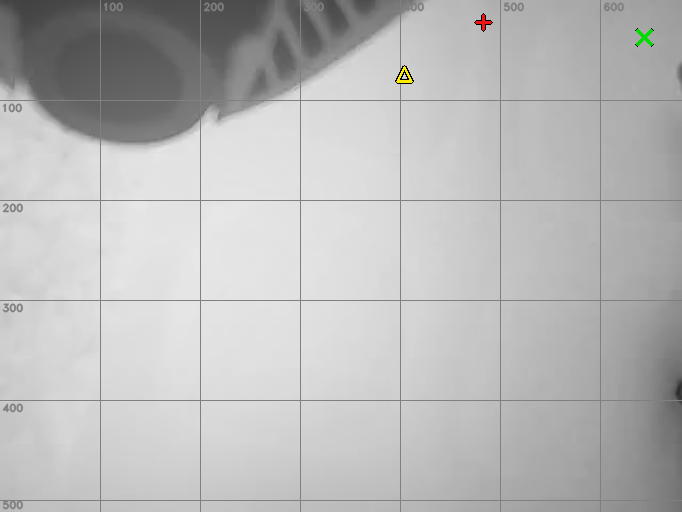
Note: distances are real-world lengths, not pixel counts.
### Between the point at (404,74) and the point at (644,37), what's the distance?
The distance is about 11.0 centimetres.

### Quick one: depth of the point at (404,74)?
I'd say 22.8 centimetres.

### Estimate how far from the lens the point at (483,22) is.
Somewhere near 22.3 centimetres.

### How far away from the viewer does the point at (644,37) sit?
I'd estimate 22.1 centimetres.

